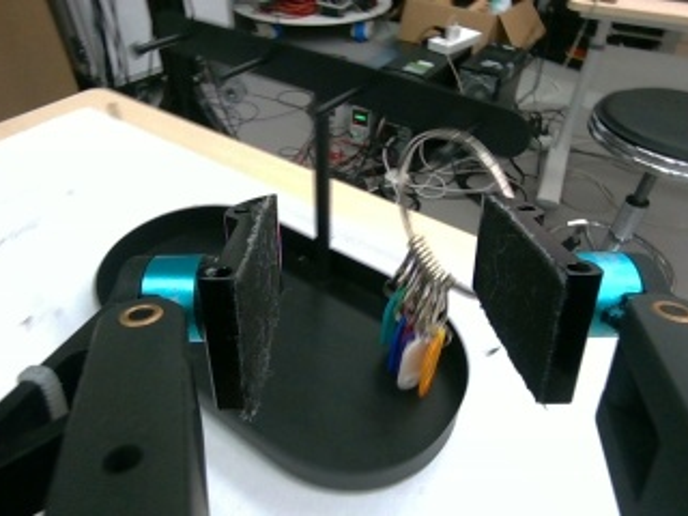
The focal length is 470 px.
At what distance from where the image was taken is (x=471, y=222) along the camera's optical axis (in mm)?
1538

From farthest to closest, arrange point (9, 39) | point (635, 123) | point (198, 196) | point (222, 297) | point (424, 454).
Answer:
point (9, 39) > point (635, 123) > point (198, 196) > point (424, 454) > point (222, 297)

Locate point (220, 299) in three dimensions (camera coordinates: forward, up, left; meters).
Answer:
(0.080, -0.007, 0.021)

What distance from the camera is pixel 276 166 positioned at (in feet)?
1.777

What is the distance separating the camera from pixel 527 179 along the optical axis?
169.0 cm

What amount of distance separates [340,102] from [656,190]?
5.949 feet

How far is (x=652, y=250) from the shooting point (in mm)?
1198

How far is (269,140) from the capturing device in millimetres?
1884

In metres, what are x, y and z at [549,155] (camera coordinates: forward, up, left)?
(1.655, 0.363, -0.728)

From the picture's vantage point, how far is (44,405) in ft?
0.225

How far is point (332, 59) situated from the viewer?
0.252 meters

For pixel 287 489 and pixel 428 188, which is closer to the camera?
pixel 287 489

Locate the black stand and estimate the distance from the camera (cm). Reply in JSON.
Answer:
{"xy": [323, 162], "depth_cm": 30.6}

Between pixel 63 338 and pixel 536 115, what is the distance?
1.940 m

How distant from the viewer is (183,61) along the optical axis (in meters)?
1.363

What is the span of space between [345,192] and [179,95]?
1.130m

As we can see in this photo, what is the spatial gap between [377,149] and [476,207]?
1.360 feet

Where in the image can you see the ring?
(446, 175)

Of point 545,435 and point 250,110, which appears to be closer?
point 545,435
